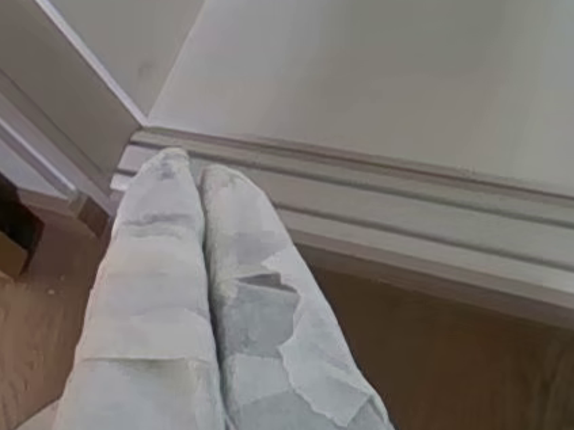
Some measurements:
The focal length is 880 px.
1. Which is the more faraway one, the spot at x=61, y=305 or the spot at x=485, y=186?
spot at x=61, y=305
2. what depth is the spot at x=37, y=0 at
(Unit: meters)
0.879
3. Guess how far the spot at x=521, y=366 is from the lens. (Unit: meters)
0.886
